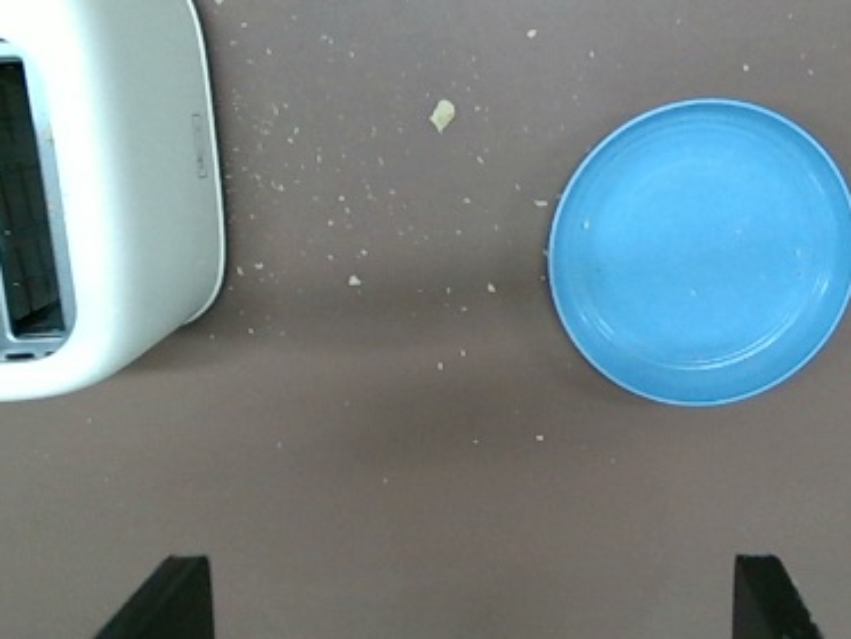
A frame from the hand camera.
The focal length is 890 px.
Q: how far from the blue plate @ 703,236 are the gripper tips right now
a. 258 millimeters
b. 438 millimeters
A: b
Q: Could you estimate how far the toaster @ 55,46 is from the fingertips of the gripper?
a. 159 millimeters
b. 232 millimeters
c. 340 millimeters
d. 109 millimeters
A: c
